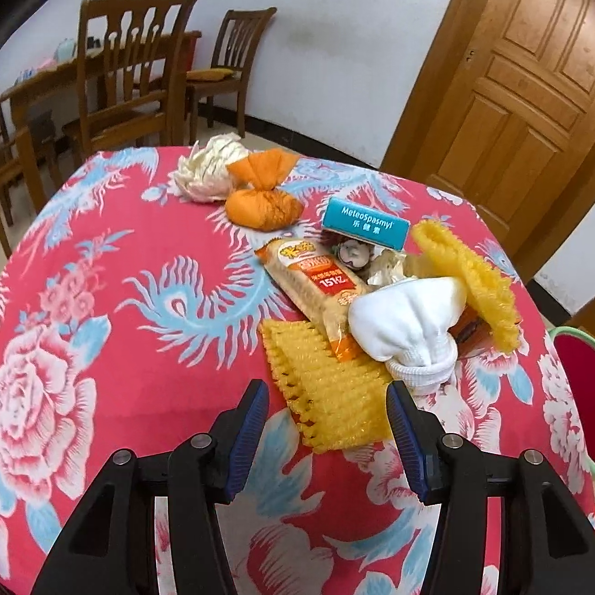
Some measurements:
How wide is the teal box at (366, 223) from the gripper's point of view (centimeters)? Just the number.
2.0
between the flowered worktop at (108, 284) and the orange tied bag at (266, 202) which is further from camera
orange tied bag
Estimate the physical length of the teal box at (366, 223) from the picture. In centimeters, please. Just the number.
5.0
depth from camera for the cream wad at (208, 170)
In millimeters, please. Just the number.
194
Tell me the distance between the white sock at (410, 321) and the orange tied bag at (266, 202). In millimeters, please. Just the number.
150
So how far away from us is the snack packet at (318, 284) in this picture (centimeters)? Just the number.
16.5
